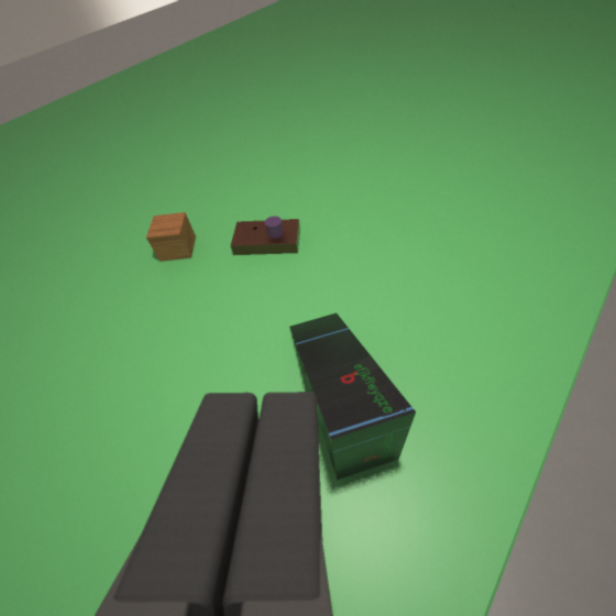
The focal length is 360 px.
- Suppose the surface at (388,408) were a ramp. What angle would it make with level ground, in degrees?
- 32°.
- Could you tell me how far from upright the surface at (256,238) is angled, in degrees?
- 90°.
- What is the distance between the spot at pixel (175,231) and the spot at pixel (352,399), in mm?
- 263 millimetres.
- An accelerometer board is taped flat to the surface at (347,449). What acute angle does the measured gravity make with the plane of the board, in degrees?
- 0°.
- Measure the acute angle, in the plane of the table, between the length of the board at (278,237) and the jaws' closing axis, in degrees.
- 3°.
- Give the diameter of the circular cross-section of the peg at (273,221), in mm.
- 17 millimetres.
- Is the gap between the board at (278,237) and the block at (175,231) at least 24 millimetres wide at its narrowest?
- Yep.
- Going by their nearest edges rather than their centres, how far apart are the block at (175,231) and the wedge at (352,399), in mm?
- 147 millimetres.
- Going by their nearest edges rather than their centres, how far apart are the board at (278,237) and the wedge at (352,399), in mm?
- 88 millimetres.
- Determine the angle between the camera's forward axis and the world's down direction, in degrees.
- 38°.
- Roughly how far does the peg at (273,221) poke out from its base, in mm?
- 15 millimetres.
